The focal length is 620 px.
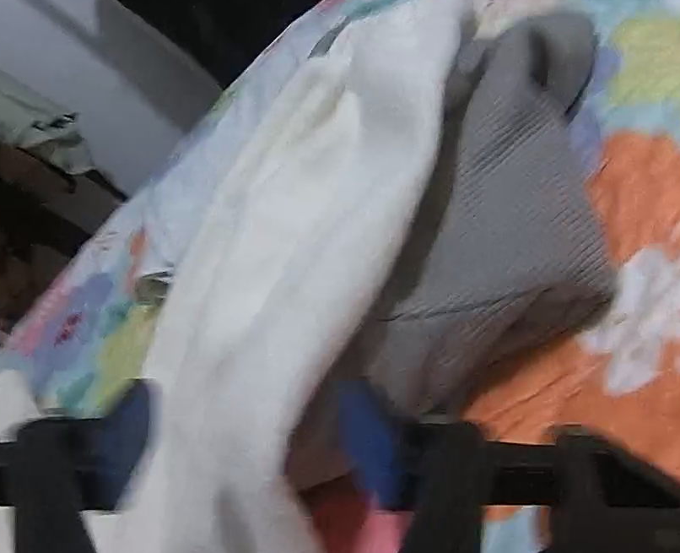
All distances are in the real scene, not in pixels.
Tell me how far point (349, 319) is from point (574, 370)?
0.234ft

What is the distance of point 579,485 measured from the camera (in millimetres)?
79

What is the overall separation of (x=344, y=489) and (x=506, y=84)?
156mm

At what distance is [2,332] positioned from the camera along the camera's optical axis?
108.2 centimetres

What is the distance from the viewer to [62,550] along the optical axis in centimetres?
5.9

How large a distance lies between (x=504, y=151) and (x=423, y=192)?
3.2cm

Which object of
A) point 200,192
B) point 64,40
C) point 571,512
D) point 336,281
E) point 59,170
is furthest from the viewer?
point 64,40

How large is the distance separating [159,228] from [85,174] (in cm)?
70.8

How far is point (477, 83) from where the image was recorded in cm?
21.9

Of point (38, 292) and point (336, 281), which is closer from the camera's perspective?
point (336, 281)

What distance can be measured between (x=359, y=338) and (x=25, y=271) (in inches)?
42.24

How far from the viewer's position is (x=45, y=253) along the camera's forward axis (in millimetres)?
1085

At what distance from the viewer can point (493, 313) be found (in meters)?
0.184

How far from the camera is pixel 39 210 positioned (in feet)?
3.381

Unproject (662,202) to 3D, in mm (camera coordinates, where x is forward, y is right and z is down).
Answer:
(187, 107, -23)

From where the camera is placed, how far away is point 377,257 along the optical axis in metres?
0.188

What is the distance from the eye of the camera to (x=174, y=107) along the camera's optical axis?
1.312 metres

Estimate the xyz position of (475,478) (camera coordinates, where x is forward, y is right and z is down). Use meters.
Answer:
(0.081, 0.019, 0.027)

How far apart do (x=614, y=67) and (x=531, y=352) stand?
12.8 cm

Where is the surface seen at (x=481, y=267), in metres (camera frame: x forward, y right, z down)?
(0.187, 0.043, -0.003)

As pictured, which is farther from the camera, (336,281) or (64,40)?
(64,40)

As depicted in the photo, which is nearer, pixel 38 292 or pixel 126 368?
pixel 126 368

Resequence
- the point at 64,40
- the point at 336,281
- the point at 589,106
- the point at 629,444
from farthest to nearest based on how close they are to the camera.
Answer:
the point at 64,40 → the point at 589,106 → the point at 336,281 → the point at 629,444
